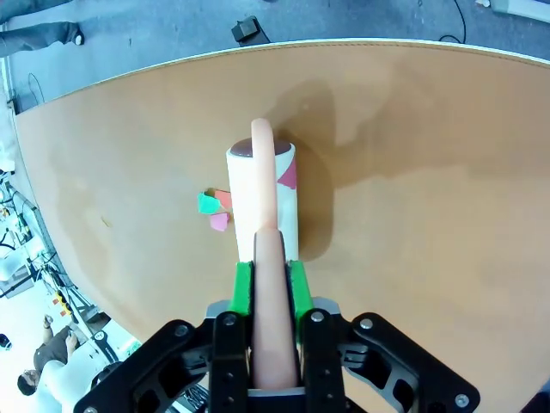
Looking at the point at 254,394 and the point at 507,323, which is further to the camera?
the point at 507,323

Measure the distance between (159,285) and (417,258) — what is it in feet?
1.257

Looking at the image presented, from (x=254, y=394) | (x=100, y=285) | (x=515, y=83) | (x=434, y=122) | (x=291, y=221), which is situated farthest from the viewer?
(x=100, y=285)

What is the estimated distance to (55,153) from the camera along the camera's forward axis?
1.712ft

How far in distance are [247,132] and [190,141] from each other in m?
0.071

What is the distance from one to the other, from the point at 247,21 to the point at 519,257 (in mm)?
1186

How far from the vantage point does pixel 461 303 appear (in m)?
0.195

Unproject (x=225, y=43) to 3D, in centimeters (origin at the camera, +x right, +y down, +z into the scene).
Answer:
(-20.7, -69.6, 114.3)

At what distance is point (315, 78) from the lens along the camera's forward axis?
0.617ft

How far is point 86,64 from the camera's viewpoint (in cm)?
176.8

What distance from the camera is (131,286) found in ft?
1.759

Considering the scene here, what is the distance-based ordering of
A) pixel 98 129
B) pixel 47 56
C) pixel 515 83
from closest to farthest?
pixel 515 83 < pixel 98 129 < pixel 47 56

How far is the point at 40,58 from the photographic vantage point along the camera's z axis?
221.5cm

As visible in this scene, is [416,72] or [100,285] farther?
[100,285]

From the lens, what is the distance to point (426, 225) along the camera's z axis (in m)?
0.190

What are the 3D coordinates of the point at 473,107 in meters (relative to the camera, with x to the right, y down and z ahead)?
(0.111, -0.059, 0.143)

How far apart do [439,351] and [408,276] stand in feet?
0.271

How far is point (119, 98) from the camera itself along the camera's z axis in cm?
32.1

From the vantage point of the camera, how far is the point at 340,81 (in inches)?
7.11

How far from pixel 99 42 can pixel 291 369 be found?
2212mm

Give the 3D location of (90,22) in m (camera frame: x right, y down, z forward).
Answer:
(-1.261, -1.291, 1.566)

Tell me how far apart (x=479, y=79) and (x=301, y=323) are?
0.154 m
